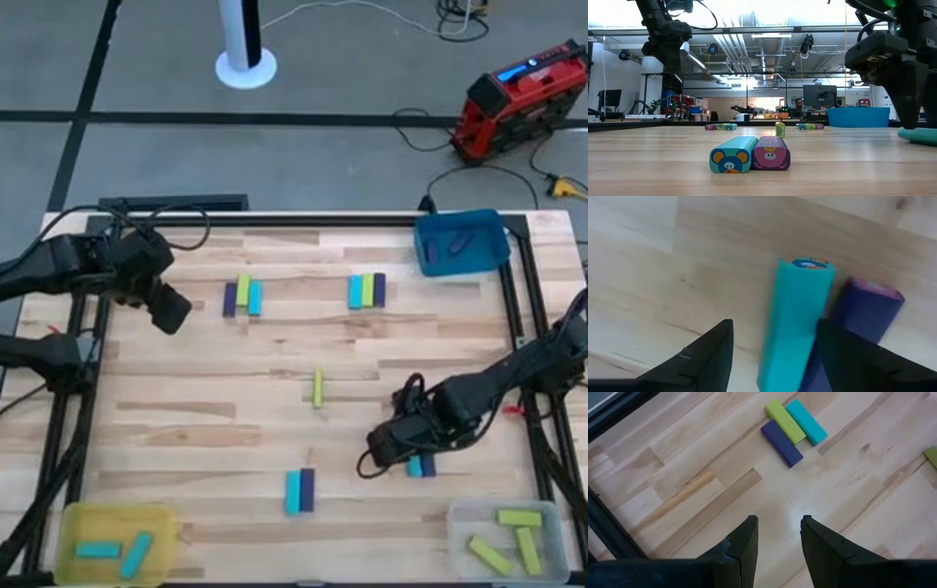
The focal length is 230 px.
Query: How far away from the viewer does the purple block @ [861, 319] sit? In inches, please. A rough figure will do. Answer in JSON.
Result: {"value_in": 4}
Query: Estimate the distance between the camera and the cyan block @ [792, 325]. In inches, please. A rough figure will do. Answer in JSON.
Result: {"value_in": 4}
Query: How much farther from the viewer is the point at [597, 265] than the point at [795, 314]? In inches, please. A rough figure will do. Answer in JSON.
Result: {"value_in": 1}
Query: Which is the more distant of the point at [600, 286] and the point at [727, 325]? Answer in JSON.
Result: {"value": "point at [600, 286]"}
